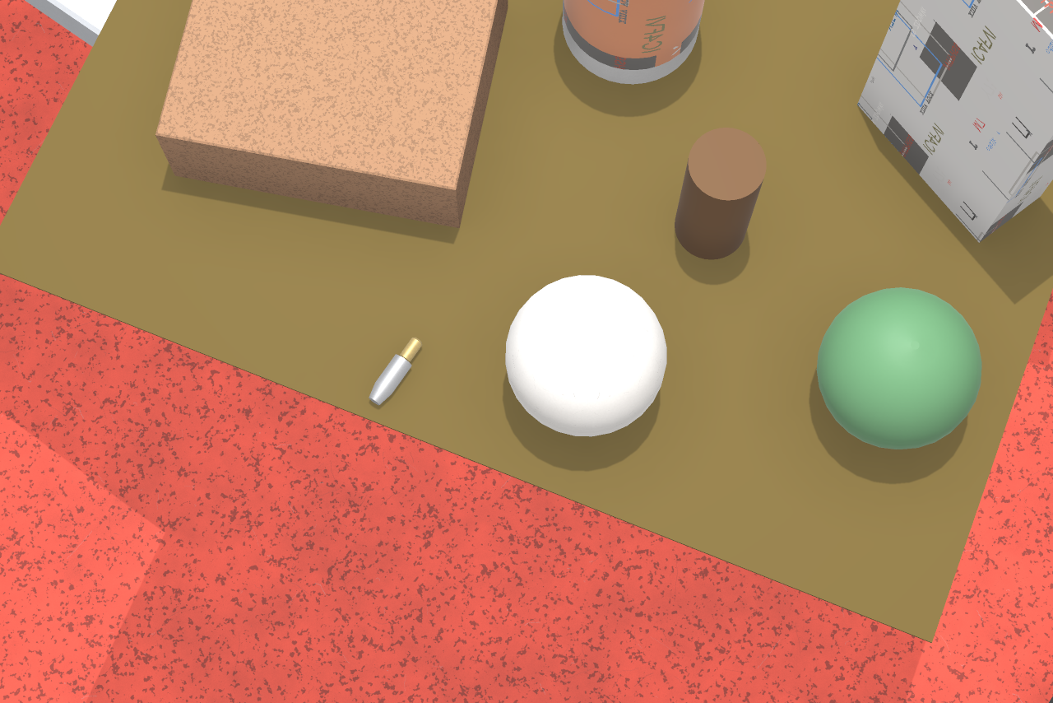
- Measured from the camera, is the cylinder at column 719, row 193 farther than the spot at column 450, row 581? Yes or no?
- no
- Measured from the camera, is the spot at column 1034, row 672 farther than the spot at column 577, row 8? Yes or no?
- yes
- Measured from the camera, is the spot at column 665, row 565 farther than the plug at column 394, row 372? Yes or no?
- yes
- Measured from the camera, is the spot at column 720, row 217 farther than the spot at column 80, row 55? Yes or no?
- no
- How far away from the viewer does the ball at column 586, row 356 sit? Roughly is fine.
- 73 cm
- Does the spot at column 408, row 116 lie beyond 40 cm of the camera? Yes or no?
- yes
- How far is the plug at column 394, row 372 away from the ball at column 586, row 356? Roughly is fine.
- 10 cm
